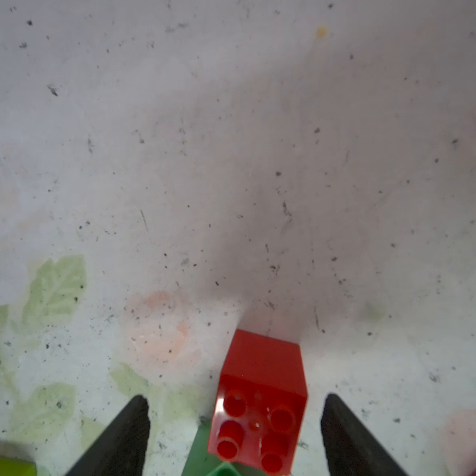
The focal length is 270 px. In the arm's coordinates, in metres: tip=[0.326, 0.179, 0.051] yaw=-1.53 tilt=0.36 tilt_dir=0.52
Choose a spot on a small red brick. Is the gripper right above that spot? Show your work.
Small red brick: pixel (259, 377)
Where the gripper would land: (237, 404)
Gap right in the image ≈ 0.007 m
Gap up in the image ≈ 0.008 m
Image right, in the arm's axes = (cos(yaw), sin(yaw)) = (cos(-1.53), sin(-1.53)) = (0.041, -0.999)
Image up, in the arm's axes = (-sin(yaw), cos(yaw)) = (0.999, 0.041)
Move = gap right · image right + gap up · image up = 0.007 · (0.041, -0.999) + 0.008 · (0.999, 0.041) = (0.008, -0.007) m
Goal = tip + move = (0.326, 0.179) + (0.008, -0.007) = (0.334, 0.172) m
Length of the move = √(0.008² + (-0.007)²) = 0.011 m
Lined up (within 0.02 m)? 0.011 < 0.02, so yes
